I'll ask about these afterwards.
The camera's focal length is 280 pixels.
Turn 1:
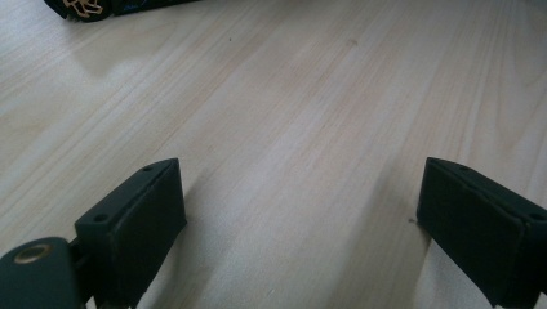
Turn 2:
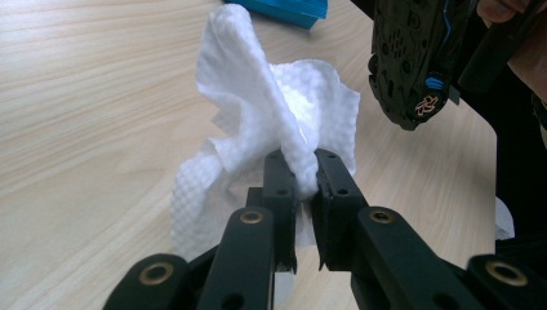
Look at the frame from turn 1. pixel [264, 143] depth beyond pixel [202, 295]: 27 millimetres.
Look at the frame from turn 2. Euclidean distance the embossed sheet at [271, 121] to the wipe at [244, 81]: 16 millimetres.
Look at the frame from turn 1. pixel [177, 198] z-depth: 84 millimetres.
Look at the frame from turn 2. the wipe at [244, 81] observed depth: 94 millimetres.
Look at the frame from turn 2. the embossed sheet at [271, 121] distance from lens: 94 millimetres.
